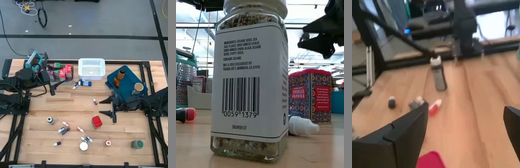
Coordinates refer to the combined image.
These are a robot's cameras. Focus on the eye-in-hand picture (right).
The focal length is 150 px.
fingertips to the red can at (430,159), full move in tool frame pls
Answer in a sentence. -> You'd move 2.1 inches left, 6.3 inches down and 4.2 inches forward.
